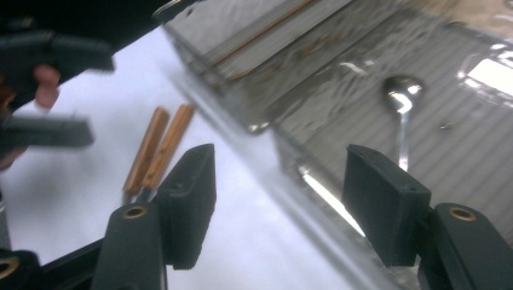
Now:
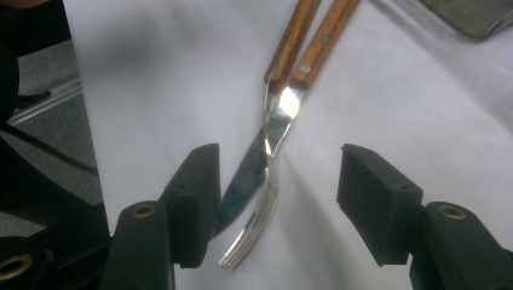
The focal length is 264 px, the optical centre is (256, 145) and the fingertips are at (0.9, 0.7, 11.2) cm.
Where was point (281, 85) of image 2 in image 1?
[136, 190]
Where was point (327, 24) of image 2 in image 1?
[165, 141]
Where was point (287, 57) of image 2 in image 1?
[137, 171]
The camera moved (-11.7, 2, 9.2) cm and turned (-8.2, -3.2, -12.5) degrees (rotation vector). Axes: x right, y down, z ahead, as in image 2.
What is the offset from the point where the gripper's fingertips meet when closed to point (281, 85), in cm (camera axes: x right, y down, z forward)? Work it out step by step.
In image 1: (136, 190)
Lens distortion: small
Without the rotation = (136, 190) rotated by (8.2, 3.2, 12.5) degrees = (151, 127)
Disparity in x = 151 - 281 = -130 px
Pixels from centre = 151 - 256 = -105 px
Depth = (focal length · move right - pixels from centre · move ahead) / disparity = (264 · (-11.7) - (-105) · 9.2) / (-130) = (-3088.8 - (-966)) / (-130) = -2122.8 / (-130) = 16.3 cm
Right of the camera = (x - centre x) · depth / focal length = (281 - 256) · 16.3 / 264 = 1.5 cm
Down from the camera = (y - centre y) · depth / focal length = (85 - 145) · 16.3 / 264 = -3.7 cm
Offset = (right, down, depth) - fingertips = (1.5, -3.7, 16.3) - (0.9, 0.7, 11.2) = (0.6, -4.4, 5.1) cm
Between the fingers? no
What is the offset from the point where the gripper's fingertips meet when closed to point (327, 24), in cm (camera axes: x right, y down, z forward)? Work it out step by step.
In image 1: (165, 141)
Lens distortion: small
Without the rotation = (165, 141) rotated by (8.2, 3.2, 12.5) degrees = (187, 85)
Disparity in x = 187 - 327 = -140 px
Pixels from centre = 187 - 256 = -69 px
Depth = (focal length · move right - pixels from centre · move ahead) / disparity = (264 · (-11.7) - (-69) · 9.2) / (-140) = (-3088.8 - (-634.8)) / (-140) = -2454 / (-140) = 17.5 cm
Right of the camera = (x - centre x) · depth / focal length = (327 - 256) · 17.5 / 264 = 4.7 cm
Down from the camera = (y - centre y) · depth / focal length = (24 - 145) · 17.5 / 264 = -8.0 cm
Offset = (right, down, depth) - fingertips = (4.7, -8.0, 17.5) - (0.9, 0.7, 11.2) = (3.8, -8.7, 6.3) cm
Between the fingers? no
